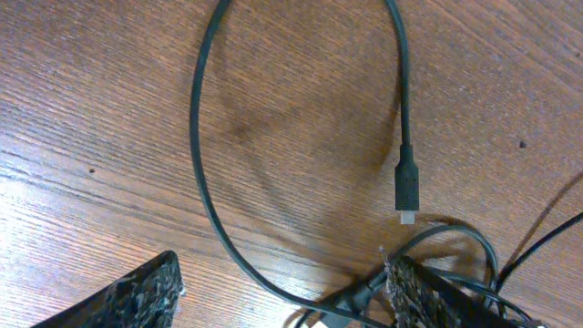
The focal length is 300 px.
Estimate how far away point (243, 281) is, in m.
0.170
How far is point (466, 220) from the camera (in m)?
0.184
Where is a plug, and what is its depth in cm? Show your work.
Position in the image: (405, 169)
Edge pixels: (395, 184), (418, 184)
Apparent size = 418 - 395 = 23 px
True size ~ 1.1 cm
Depth = focal length * true size / apparent size = 300 * 1.1 / 23 = 14.3 cm
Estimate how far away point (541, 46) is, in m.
0.163
